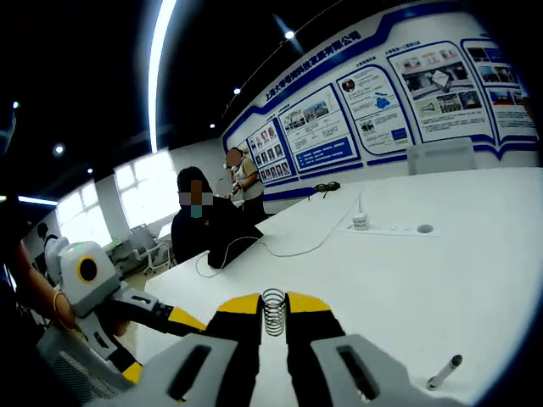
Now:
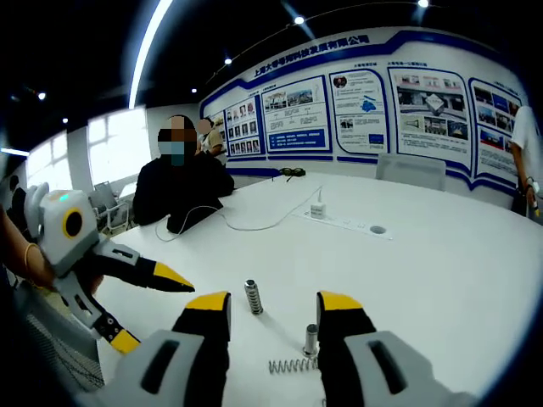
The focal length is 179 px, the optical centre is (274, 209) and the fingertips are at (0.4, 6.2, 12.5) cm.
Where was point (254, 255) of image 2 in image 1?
[302, 281]
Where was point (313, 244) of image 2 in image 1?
[362, 259]
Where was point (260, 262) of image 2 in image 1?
[311, 286]
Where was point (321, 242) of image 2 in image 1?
[370, 255]
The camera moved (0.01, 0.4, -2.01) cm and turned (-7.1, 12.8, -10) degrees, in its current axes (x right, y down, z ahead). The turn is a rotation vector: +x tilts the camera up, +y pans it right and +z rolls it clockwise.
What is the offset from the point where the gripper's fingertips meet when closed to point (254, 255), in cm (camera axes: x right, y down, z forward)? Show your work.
Same point in image 1: (302, 281)
Lens distortion: small
With the camera's turn undone = (302, 281) rotated by (7.1, -12.8, 10) degrees = (251, 256)
Disparity in x = 251 - 254 = -3 px, too small to triangulate
Depth ≈ 34.9 cm
Right of the camera ≈ -4.1 cm
Down from the camera ≈ 9.2 cm
From the fingertips = (right, down, depth) - fingertips = (-4.1, 9.2, 34.9) - (0.4, 6.2, 12.5) = (-4.5, 3.0, 22.4) cm
If I closed now, would that point be between the fingertips? no
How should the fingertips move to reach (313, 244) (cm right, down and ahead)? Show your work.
Same point in image 1: (362, 259)
Lens distortion: too large to triangulate
Depth ≈ 36.5 cm
Right of the camera ≈ 8.2 cm
Down from the camera ≈ 7.3 cm
From the fingertips = (right, down, depth) - fingertips = (8.2, 7.3, 36.5) - (0.4, 6.2, 12.5) = (7.8, 1.1, 24.0) cm
If I closed now, would that point be between the fingertips? no
